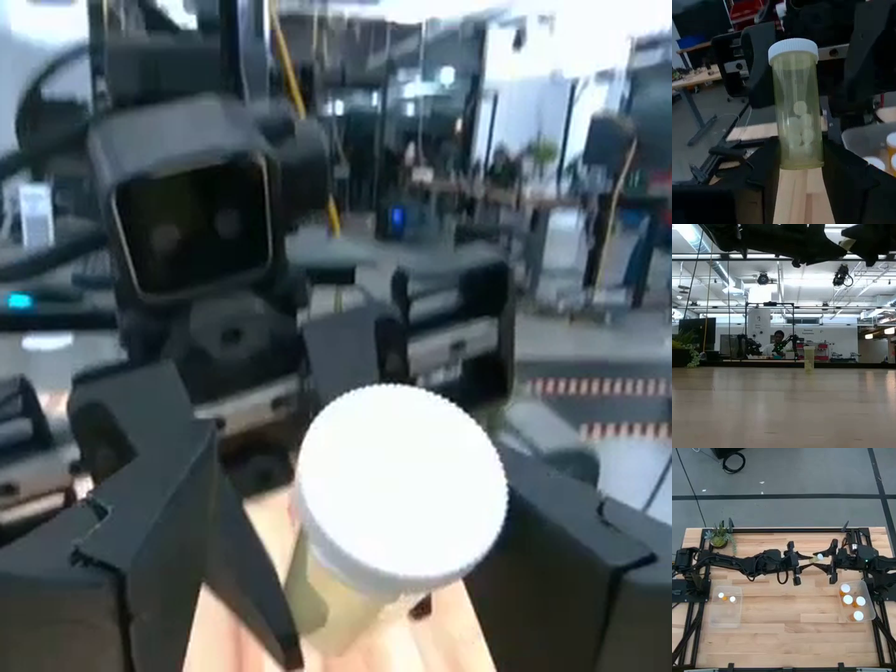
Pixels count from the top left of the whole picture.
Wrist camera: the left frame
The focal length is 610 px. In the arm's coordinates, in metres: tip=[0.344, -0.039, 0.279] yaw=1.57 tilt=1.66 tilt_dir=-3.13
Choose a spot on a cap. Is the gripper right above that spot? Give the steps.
Cap: at (402, 490)
Where the gripper would land: (319, 620)
Gap right in the image ≈ 0.005 m
Gap up in the image ≈ -0.032 m, after correcting for the viewing angle (in raw pixels, the point is above the landing spot)
Image right, in the arm's axes = (cos(yaw), sin(yaw)) = (cos(1.57), sin(1.57)) = (0.001, 1.000)
Image up, in the arm's axes = (-sin(yaw), cos(yaw)) = (-1.000, 0.001)
Move = gap right × image right + gap up × image up = 0.005 × (0.001, 1.000) + (-0.032) × (-1.000, 0.001) = (0.032, 0.005) m
Goal = tip + move = (0.344, -0.039) + (0.032, 0.005) = (0.376, -0.034) m
Distance to move = √(0.032² + 0.005²) = 0.032 m
Lined up (within 0.02 m)? 0.032 ≥ 0.02, so no
